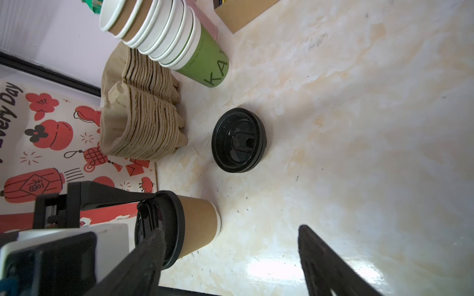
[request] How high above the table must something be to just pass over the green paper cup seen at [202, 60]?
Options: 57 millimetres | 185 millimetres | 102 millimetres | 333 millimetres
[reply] 102 millimetres
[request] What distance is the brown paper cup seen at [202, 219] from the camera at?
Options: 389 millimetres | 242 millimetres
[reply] 242 millimetres
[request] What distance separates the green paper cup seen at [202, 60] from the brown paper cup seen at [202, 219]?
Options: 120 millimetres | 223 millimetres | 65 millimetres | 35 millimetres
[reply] 223 millimetres
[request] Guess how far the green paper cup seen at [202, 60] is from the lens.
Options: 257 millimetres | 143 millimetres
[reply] 257 millimetres
